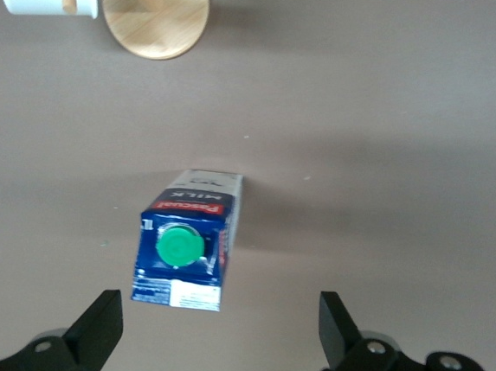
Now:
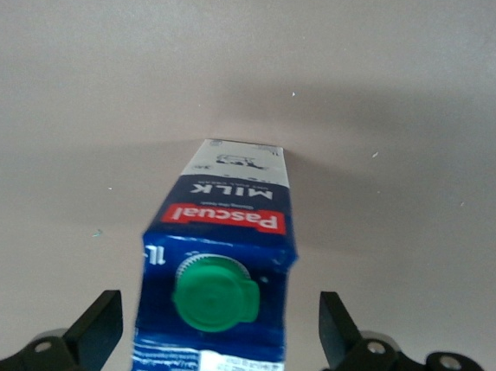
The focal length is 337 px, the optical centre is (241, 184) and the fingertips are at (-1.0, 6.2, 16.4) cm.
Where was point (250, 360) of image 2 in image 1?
[200, 285]
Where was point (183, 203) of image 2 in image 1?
[165, 200]
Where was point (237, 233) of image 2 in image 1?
[194, 214]
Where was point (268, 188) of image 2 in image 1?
[219, 195]
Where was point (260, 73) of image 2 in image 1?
[223, 124]
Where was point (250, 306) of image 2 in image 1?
[198, 251]
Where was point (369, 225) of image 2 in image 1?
[307, 230]
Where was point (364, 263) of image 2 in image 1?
[306, 260]
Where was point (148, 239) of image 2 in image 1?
[143, 216]
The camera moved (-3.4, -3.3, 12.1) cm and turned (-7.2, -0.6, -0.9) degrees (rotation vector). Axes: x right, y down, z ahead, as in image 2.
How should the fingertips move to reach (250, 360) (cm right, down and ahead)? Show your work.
Same point in image 1: (200, 285)
Lens distortion: small
Without the rotation = (200, 285) rotated by (7.2, 0.6, 0.9) degrees = (203, 240)
Disparity in y = 240 − 360 = -120 px
Pixels from centre = 240 − 184 = 56 px
Depth = (focal length × move down − pixels from centre × move ahead) ÷ disparity = (337 × (-3.3) − 56 × 12.1) ÷ (-120) = (-1112.1 − 677.6) ÷ (-120) = -1789.7 ÷ (-120) = 14.9 cm
Right of the camera = (x − centre x) × depth ÷ focal length = (250 − 241) × 14.9 ÷ 337 = 0.4 cm
Down from the camera = (y − centre y) × depth ÷ focal length = (360 − 184) × 14.9 ÷ 337 = 7.8 cm
From the fingertips = (right, down, depth) − fingertips = (0.4, 7.8, 14.9) − (-1.0, 6.2, 16.4) = (1.4, 1.6, -1.5) cm
Between the fingers? maybe
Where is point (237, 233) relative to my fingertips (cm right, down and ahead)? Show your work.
Same point in image 1: (194, 214)
Lens distortion: small
Without the rotation = (194, 214) rotated by (7.2, 0.6, 0.9) degrees = (198, 171)
Disparity in y = 171 − 233 = -62 px
Pixels from centre = 171 − 184 = -13 px
Depth = (focal length × move down − pixels from centre × move ahead) ÷ disparity = (337 × (-3.3) − (-13) × 12.1) ÷ (-62) = (-1112.1 − (-157.3)) ÷ (-62) = -954.8 ÷ (-62) = 15.4 cm
Right of the camera = (x − centre x) × depth ÷ focal length = (237 − 241) × 15.4 ÷ 337 = -0.2 cm
Down from the camera = (y − centre y) × depth ÷ focal length = (233 − 184) × 15.4 ÷ 337 = 2.2 cm
From the fingertips = (right, down, depth) − fingertips = (-0.2, 2.2, 15.4) − (-1.0, 6.2, 16.4) = (0.8, -4.0, -1.0) cm
Between the fingers? no
